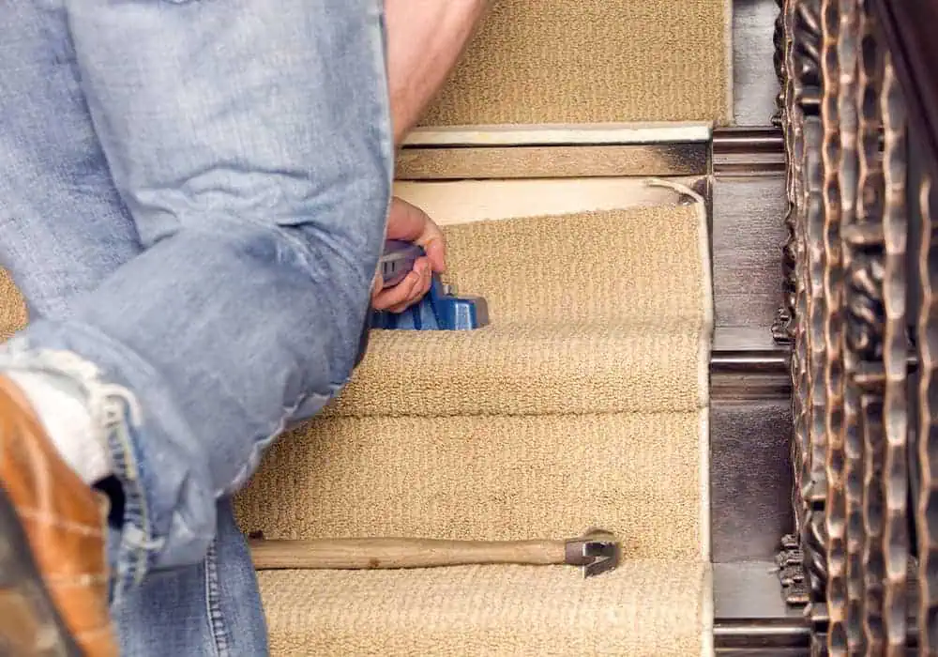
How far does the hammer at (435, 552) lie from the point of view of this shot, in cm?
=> 146.4 centimeters
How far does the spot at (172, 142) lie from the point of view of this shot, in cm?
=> 105.7 centimeters
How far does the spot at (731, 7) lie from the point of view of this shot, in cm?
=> 165.8 centimeters
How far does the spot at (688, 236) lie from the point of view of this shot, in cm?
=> 163.3 centimeters
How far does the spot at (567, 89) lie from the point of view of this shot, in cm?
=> 168.3 centimeters
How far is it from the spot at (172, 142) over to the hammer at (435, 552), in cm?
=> 55.7 centimeters
